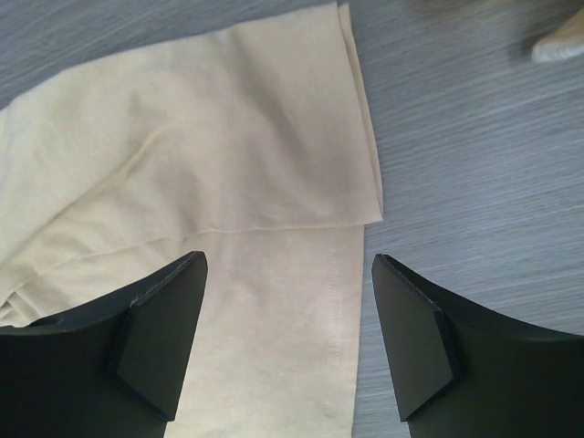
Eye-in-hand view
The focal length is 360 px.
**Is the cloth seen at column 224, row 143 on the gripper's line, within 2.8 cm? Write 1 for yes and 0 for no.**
0

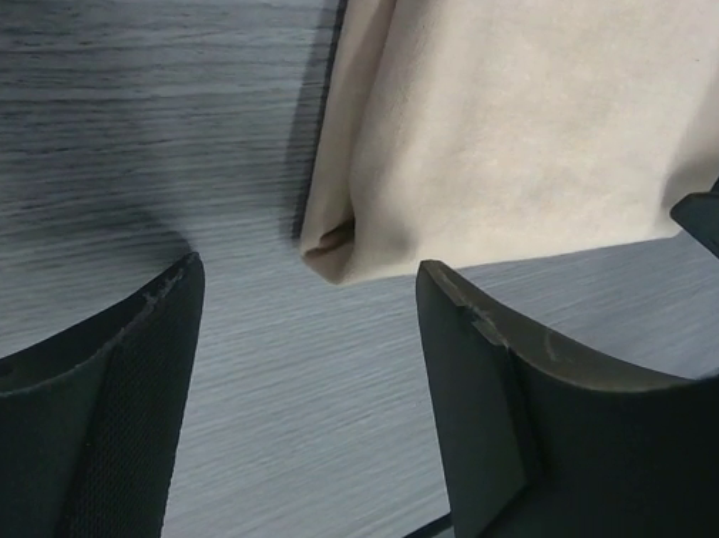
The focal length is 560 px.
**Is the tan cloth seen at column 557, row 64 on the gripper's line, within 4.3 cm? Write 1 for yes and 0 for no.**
0

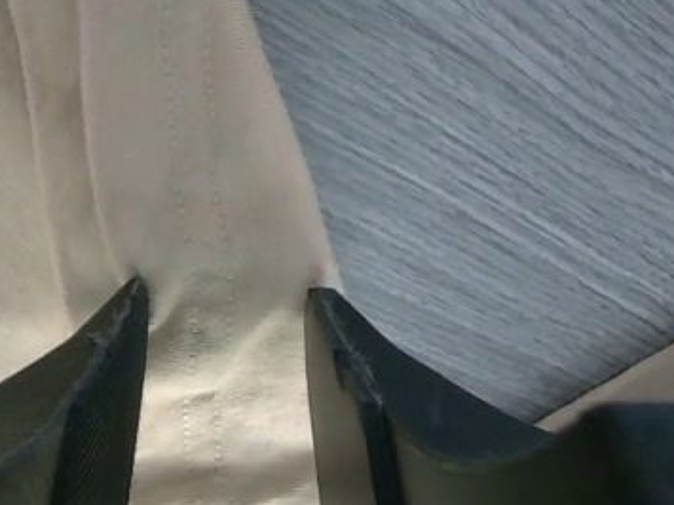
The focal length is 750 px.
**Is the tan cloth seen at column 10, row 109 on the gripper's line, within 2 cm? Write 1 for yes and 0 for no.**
0

